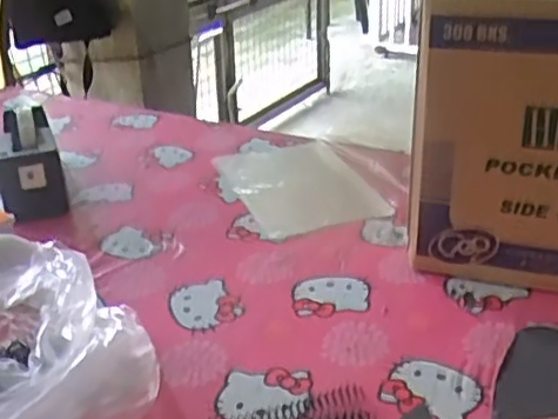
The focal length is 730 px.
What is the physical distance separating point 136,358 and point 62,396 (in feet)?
0.235

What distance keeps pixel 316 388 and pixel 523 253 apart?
26.4 cm

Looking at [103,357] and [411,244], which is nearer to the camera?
[103,357]

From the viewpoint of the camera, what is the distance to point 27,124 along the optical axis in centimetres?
95.3

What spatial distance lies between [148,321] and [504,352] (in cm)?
34.1

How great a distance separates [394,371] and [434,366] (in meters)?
0.036

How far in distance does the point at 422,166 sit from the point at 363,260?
0.141m

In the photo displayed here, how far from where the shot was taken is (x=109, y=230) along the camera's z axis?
2.997ft

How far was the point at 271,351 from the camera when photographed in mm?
677

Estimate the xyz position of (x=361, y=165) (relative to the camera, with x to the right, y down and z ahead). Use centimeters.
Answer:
(11.3, -6.1, 100.6)

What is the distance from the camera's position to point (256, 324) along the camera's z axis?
2.383 feet

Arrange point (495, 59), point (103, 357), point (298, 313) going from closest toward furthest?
point (103, 357), point (495, 59), point (298, 313)

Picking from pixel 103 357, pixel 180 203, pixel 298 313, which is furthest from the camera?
pixel 180 203

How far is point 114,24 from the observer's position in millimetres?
2217

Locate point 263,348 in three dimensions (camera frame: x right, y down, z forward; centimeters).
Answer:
(-1.4, 13.1, 68.3)

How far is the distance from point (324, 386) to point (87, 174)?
57.0 centimetres

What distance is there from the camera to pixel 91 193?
1.032 m

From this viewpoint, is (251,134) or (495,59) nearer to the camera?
(495,59)

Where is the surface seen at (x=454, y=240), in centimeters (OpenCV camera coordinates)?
(18.1, 3.2, 75.9)

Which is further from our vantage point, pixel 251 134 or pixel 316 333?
pixel 251 134

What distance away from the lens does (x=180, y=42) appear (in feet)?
7.964

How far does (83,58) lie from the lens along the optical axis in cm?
226.2

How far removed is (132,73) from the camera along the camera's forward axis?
231.8cm
